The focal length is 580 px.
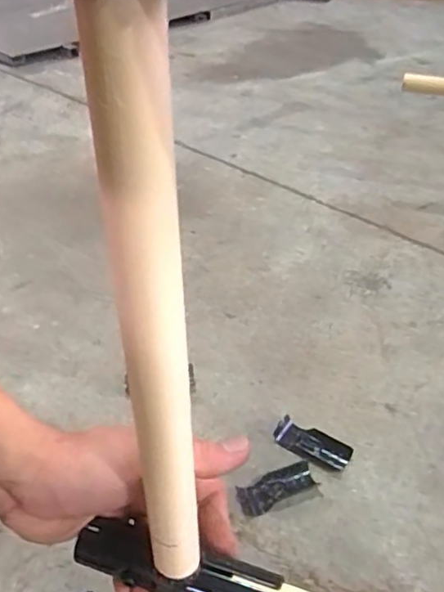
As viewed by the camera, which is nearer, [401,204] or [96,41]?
[96,41]

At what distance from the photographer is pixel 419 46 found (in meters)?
1.89

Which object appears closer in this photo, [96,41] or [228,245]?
[96,41]

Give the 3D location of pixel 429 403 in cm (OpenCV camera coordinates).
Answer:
(24.6, 12.8, 67.4)

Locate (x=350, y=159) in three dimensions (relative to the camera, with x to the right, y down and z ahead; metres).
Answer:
(0.268, -0.284, 1.191)

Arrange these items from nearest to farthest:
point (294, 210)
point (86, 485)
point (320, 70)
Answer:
point (86, 485)
point (294, 210)
point (320, 70)

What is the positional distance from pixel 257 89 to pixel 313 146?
34.2 centimetres

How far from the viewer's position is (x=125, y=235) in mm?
206

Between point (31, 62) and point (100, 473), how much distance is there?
1.58 metres

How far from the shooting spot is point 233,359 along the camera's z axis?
28.54 inches

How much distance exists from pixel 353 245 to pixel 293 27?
1409mm

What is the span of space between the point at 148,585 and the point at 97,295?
49.4 cm

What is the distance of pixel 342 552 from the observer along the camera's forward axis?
0.54 meters

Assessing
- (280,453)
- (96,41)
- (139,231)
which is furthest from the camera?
(280,453)

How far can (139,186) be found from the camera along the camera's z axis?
0.20 metres

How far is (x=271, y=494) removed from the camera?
575 mm

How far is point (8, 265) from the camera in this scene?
0.88 meters

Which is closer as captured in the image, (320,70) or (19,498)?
(19,498)

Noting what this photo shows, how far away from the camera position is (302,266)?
2.889 feet

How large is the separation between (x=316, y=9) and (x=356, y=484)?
199.7 cm

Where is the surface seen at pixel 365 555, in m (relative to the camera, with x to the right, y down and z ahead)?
(0.133, 0.242, 0.532)

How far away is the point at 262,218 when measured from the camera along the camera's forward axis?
3.236 feet

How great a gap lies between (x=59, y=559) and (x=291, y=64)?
1518mm
